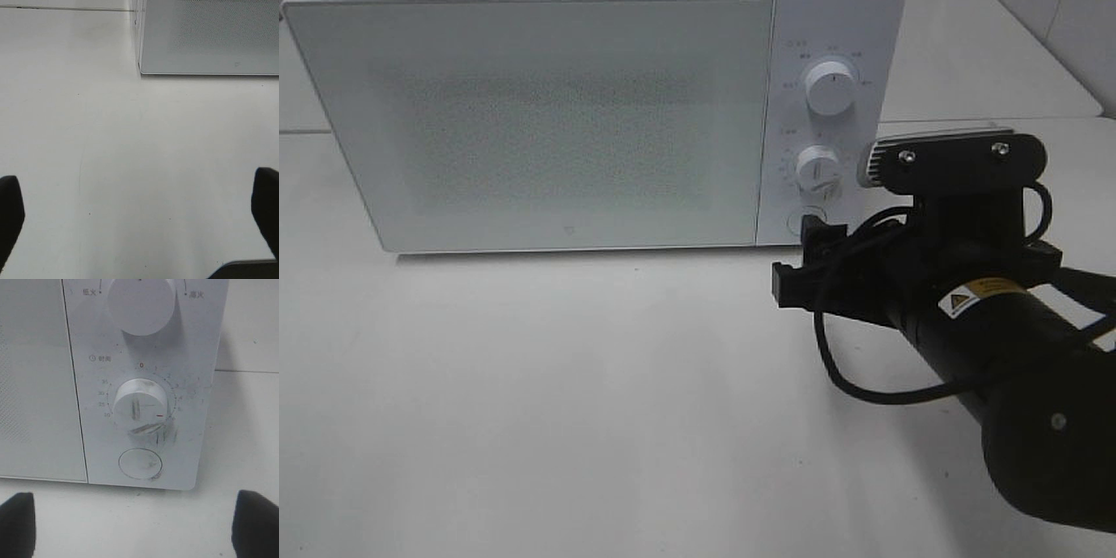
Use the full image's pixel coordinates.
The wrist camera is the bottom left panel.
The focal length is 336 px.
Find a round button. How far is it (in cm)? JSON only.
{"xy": [140, 463], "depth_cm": 27.6}
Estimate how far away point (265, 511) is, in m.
0.099
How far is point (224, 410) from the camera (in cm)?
41.9
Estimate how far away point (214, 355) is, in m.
0.210
